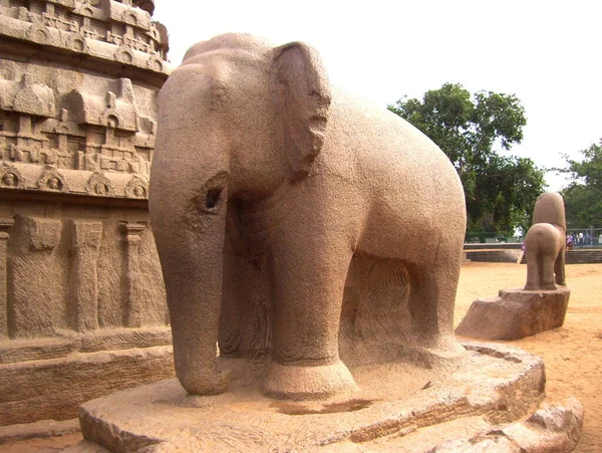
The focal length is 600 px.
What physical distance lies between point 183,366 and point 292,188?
3.23 ft

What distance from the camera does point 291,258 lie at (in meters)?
2.91

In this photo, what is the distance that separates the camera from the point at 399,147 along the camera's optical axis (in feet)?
11.1

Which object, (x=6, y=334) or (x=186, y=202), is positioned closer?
(x=186, y=202)

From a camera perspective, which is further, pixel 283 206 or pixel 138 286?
pixel 138 286

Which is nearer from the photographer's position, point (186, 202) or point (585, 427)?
point (186, 202)

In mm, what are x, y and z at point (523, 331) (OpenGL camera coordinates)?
(3149, -1493, -8539)

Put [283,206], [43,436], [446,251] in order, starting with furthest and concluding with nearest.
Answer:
[43,436]
[446,251]
[283,206]

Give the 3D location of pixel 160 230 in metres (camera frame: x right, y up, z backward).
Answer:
(-0.64, -0.02, -2.75)

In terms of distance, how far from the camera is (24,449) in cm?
423

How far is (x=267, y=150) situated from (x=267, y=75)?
1.22 ft

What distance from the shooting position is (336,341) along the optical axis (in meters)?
3.05

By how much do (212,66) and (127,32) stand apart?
3601 mm

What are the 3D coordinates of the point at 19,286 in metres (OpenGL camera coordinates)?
(-2.19, -0.47, -4.69)

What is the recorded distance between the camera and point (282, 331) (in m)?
3.01

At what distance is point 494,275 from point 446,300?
55.3 ft

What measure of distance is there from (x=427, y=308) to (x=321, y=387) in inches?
43.4

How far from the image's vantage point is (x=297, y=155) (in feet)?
9.32

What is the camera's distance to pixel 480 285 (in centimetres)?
1662

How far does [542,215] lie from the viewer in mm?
10203

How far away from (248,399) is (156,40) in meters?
4.75

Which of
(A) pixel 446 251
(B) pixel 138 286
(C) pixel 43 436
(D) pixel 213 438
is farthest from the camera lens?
(B) pixel 138 286

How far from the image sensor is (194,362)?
2.79 metres
